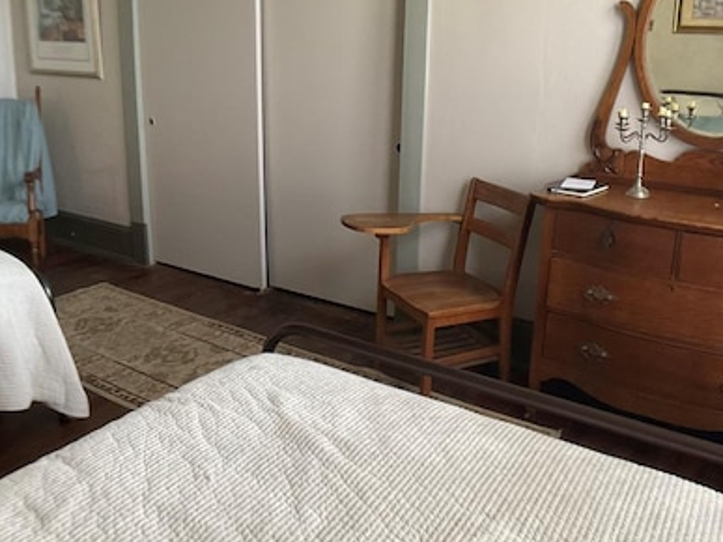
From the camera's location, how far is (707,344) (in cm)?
196

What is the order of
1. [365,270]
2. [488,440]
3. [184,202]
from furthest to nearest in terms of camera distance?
[184,202], [365,270], [488,440]

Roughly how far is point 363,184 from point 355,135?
23 cm

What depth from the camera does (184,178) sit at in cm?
374

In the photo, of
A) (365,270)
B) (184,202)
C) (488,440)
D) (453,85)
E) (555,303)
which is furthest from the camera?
(184,202)

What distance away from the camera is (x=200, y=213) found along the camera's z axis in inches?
146

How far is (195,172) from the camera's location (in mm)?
3672

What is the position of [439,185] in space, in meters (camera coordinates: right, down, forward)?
(0.34, -0.37, 2.86)

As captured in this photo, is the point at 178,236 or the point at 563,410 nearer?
the point at 563,410

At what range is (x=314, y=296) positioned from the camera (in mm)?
3424

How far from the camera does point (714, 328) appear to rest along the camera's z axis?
1944 mm

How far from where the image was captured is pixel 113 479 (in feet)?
3.56

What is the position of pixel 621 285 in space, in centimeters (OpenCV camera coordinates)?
(83, 4, 207)

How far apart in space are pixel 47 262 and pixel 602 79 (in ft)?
10.6

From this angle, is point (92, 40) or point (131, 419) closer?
point (131, 419)

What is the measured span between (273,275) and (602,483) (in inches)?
104

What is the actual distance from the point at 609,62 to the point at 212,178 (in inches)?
84.1

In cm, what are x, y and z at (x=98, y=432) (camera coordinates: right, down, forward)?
(-47, 29, 123)

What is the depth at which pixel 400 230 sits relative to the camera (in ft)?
8.30

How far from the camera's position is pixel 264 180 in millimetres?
3420

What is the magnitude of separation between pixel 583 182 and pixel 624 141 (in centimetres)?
25

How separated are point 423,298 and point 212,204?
1.67 m

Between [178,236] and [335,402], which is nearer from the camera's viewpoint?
[335,402]
